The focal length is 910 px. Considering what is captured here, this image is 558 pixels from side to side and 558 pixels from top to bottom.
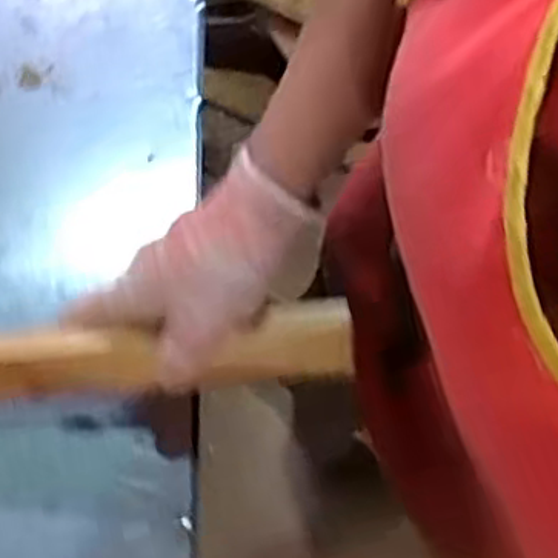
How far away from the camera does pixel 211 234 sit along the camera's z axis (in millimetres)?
514

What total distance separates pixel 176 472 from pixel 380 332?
307 mm

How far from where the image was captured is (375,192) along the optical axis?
849mm

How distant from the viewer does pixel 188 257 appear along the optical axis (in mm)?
518

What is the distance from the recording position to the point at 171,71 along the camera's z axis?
707mm

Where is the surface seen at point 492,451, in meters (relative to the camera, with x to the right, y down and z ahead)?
(0.062, 0.051, 0.288)

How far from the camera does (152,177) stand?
2.248 feet

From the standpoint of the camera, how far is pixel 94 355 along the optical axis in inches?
21.45

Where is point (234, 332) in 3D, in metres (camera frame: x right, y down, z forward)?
(-0.027, 0.031, 0.543)

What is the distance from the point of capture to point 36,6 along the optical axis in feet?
2.320

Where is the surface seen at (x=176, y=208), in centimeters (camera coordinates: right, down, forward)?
(-7.8, -5.3, 68.0)

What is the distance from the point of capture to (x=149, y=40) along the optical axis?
714 millimetres

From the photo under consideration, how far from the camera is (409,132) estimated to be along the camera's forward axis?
313mm
